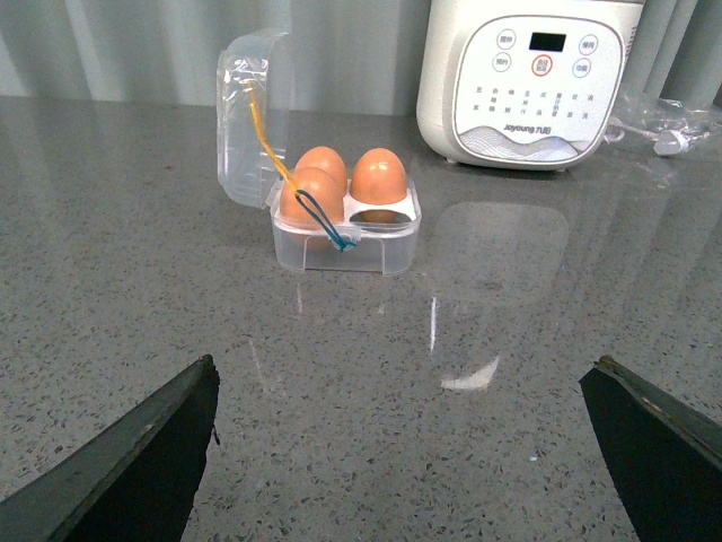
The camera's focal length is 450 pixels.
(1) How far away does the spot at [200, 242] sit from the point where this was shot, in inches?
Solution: approximately 13.0 in
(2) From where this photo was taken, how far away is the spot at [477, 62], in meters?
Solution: approximately 0.418 m
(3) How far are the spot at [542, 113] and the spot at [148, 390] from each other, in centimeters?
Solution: approximately 41.1 cm
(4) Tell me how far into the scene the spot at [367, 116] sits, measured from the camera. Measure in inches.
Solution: approximately 27.5 in
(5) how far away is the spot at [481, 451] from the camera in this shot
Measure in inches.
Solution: approximately 7.5 in
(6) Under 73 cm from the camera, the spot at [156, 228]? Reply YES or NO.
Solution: YES
